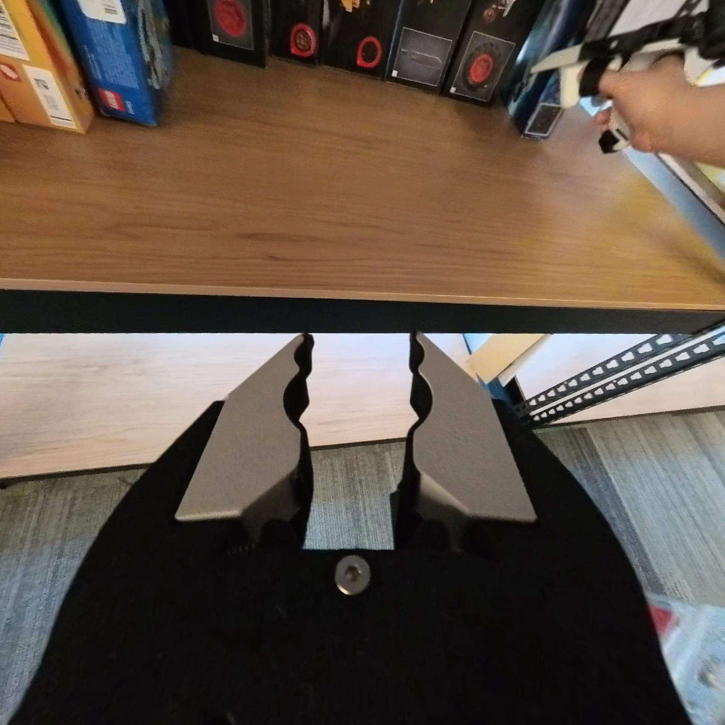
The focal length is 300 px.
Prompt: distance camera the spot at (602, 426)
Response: 1099mm

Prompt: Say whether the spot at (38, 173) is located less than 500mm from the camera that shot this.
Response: yes

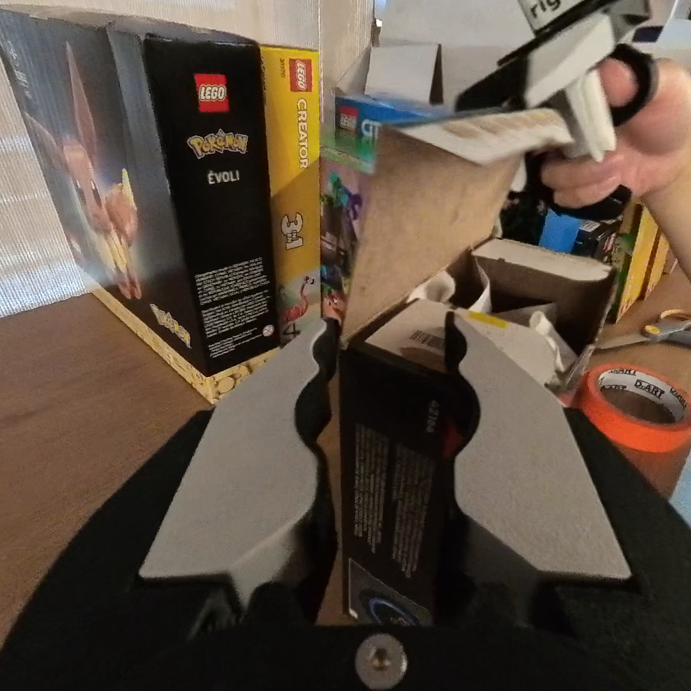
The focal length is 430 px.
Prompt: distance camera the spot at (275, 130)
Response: 336mm

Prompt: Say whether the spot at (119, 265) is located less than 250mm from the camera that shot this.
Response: no

